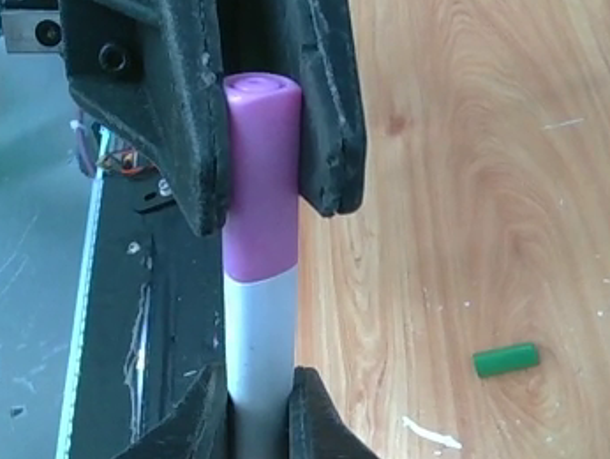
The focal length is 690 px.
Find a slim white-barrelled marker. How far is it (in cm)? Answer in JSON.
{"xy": [265, 101], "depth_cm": 9.4}
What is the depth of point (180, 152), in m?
0.104
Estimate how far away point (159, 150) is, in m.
0.119
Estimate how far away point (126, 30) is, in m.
0.146
